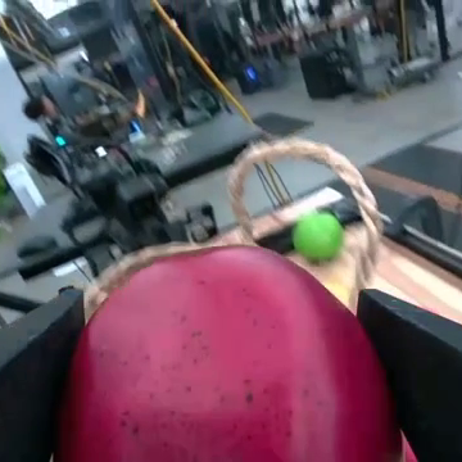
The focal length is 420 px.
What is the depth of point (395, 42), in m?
4.227
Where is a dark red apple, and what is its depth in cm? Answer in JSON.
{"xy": [226, 371], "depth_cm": 7.4}
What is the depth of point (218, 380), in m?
0.073
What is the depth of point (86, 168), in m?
0.588
